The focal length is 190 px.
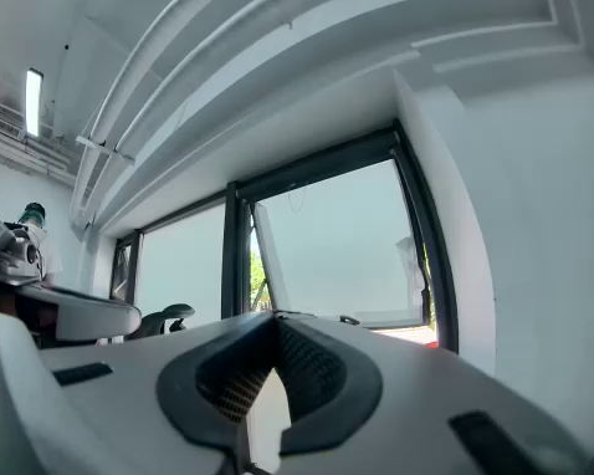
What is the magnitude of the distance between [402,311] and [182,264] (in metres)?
1.50

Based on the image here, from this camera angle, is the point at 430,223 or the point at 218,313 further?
the point at 218,313

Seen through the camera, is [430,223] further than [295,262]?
No

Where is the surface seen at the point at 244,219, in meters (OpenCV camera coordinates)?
(-0.284, -0.095, 0.979)

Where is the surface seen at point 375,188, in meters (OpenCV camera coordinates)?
(0.365, -0.218, 0.818)

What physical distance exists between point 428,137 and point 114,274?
3.45 metres

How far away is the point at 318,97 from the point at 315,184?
44.0cm

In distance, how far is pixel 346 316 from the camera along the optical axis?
3.049ft

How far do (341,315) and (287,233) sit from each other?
0.52m

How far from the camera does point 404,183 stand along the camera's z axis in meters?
0.73

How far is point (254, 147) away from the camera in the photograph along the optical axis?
0.76m

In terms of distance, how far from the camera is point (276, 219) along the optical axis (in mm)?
1041

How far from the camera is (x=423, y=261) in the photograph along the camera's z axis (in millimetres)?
694

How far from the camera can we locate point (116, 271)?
1.97 m

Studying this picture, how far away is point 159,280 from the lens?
147.3cm

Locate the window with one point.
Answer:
(342, 249)

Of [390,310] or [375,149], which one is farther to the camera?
[390,310]

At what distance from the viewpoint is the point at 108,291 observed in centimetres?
191.3
